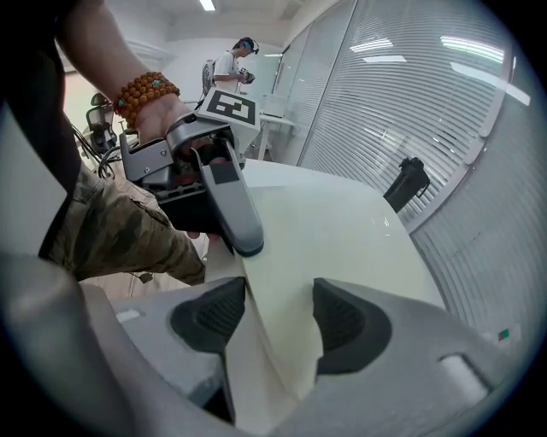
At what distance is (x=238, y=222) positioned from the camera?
0.311 feet

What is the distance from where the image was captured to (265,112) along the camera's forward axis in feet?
4.732

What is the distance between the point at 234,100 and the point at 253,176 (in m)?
0.233

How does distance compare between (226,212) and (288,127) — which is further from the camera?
(288,127)

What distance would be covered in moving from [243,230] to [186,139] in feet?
0.303

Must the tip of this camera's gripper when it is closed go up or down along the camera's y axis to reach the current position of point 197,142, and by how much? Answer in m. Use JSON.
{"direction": "up", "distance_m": 0.120}

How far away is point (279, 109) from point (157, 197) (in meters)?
1.972

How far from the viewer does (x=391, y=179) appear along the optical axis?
0.429 metres

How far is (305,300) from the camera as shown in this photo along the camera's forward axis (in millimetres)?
108

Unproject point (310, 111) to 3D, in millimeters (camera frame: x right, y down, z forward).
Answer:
(374, -1065, 1084)

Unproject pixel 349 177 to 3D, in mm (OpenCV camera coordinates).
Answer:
(442, -225, 682)

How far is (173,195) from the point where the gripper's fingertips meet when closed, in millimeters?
132

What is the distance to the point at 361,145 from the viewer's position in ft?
1.887

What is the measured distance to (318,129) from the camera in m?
0.990

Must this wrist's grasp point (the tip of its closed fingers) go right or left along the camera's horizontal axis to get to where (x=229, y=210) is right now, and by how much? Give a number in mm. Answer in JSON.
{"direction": "left", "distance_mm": 27}

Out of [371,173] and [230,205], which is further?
[371,173]

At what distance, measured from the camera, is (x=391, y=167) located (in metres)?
0.426

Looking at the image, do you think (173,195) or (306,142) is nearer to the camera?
(173,195)

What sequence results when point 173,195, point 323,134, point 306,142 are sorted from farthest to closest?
point 306,142 > point 323,134 > point 173,195

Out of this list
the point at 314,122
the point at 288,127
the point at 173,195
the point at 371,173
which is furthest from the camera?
the point at 288,127

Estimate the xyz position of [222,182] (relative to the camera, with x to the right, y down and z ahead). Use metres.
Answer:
(-0.041, -0.026, 0.097)

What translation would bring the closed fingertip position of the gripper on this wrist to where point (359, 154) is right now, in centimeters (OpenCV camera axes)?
(47.9, -38.7, 49.3)

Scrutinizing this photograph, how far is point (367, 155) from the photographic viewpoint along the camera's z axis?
549 mm

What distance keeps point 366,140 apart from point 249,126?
2.410 ft

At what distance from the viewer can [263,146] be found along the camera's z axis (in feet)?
5.781

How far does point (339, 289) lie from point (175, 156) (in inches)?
7.01

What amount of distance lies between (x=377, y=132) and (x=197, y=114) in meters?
0.763
